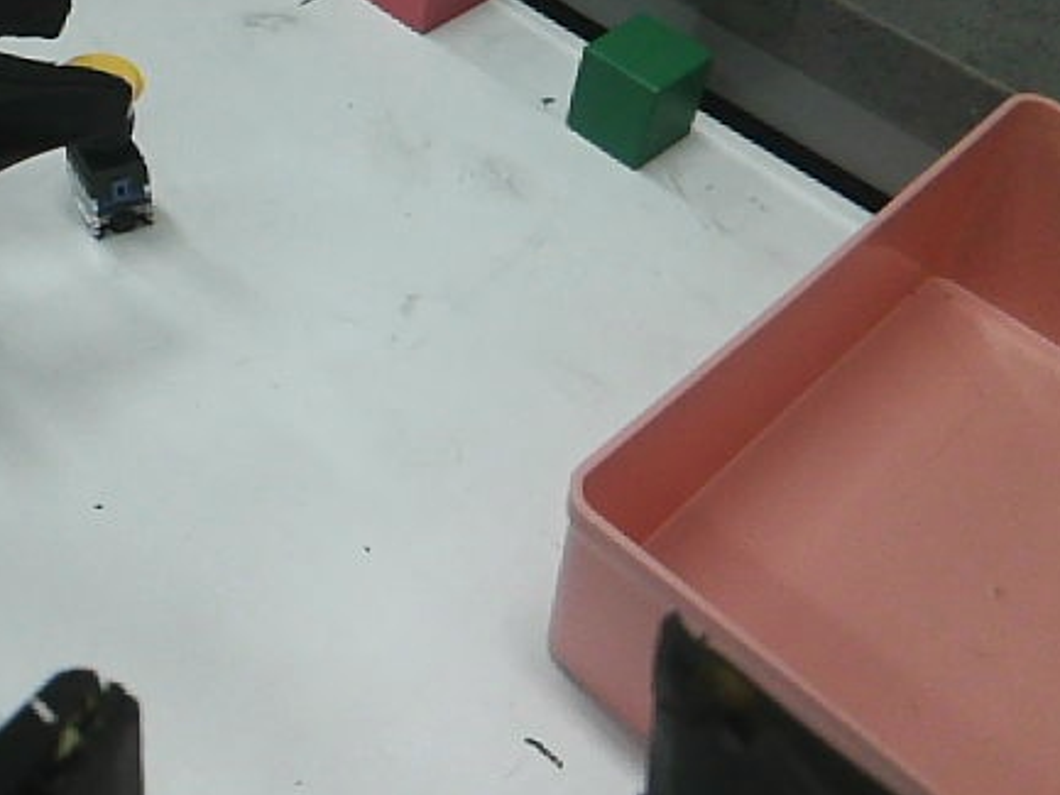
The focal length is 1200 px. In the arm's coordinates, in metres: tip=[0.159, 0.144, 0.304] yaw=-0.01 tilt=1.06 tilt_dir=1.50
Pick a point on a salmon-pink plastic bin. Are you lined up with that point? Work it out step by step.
Salmon-pink plastic bin: at (892, 497)
Where the gripper would land if lowered vertically: below the picture
Gap right in the picture ≈ 0.236 m
Gap up in the picture ≈ 0.244 m
Picture right, in the arm's axes = (cos(yaw), sin(yaw)) = (cos(-0.01), sin(-0.01)) = (1.000, -0.010)
Picture up, in the arm's axes = (-sin(yaw), cos(yaw)) = (0.010, 1.000)
Move = gap right · picture right + gap up · picture up = 0.236 · (1.000, -0.010) + 0.244 · (0.010, 1.000) = (0.238, 0.242) m
New position = tip + move = (0.159, 0.144) + (0.238, 0.242) = (0.397, 0.386) m
Length of the move = √(0.238² + 0.242²) = 0.339 m
Lined up (within 0.02 m)? 0.339 ≥ 0.02, so no
